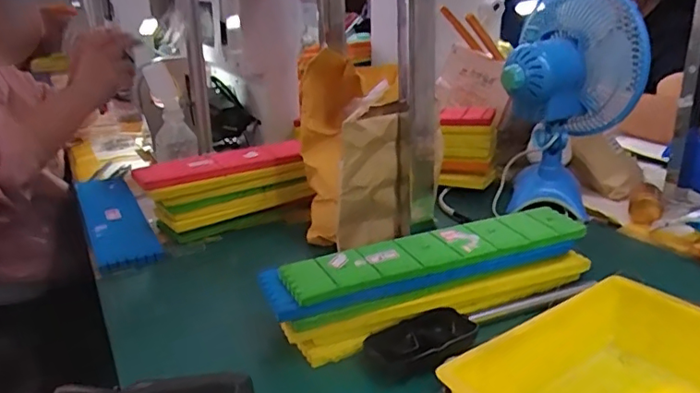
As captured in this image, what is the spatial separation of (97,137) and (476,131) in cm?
91.8

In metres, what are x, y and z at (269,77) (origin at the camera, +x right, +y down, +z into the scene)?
(-0.137, -0.202, 0.959)

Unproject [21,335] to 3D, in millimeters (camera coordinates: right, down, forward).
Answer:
(-585, 247, 1004)

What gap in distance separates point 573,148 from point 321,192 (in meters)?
0.458

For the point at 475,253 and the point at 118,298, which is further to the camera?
the point at 118,298

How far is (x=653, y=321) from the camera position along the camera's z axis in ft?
1.688

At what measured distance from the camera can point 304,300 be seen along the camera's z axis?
51.2 centimetres

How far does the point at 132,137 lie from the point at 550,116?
847mm

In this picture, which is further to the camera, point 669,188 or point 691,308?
point 669,188

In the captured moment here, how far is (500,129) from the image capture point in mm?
1007

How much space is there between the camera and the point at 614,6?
0.748m

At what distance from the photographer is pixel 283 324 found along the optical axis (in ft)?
1.669

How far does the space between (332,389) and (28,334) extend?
2.457 ft

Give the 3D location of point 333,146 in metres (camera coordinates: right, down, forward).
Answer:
(-0.022, -0.068, 0.758)

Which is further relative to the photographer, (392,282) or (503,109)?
(503,109)

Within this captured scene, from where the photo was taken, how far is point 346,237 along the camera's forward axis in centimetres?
66.9

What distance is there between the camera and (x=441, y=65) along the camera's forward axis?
3.582 feet

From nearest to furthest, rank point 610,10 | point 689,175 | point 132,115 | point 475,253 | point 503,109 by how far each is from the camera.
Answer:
point 475,253
point 610,10
point 689,175
point 503,109
point 132,115

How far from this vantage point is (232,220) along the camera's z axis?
0.806m

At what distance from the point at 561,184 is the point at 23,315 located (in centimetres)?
93.5

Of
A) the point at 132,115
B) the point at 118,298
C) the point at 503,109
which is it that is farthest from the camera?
the point at 132,115

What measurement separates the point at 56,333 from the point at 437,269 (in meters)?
0.791

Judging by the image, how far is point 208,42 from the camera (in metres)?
1.120
